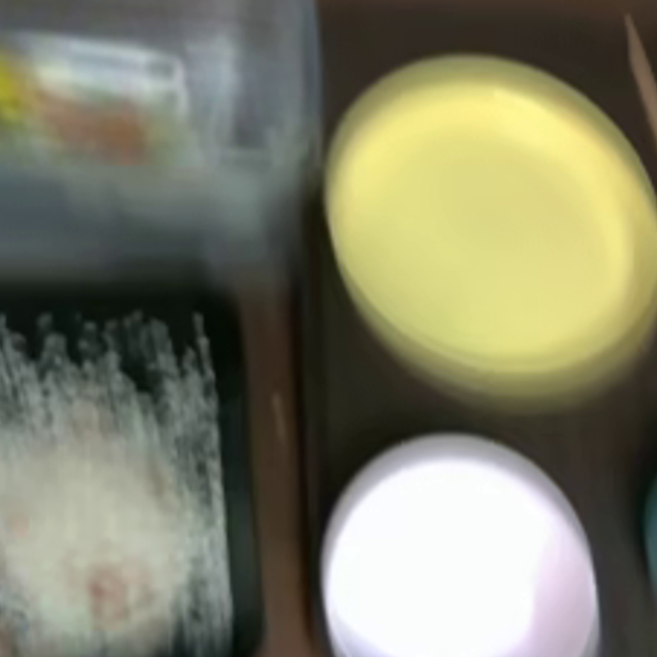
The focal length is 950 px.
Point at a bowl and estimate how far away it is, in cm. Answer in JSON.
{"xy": [460, 591], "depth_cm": 42.8}
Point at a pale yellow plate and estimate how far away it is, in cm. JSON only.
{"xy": [492, 202], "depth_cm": 51.8}
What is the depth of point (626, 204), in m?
0.527
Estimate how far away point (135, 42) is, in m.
0.504
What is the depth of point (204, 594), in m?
0.419
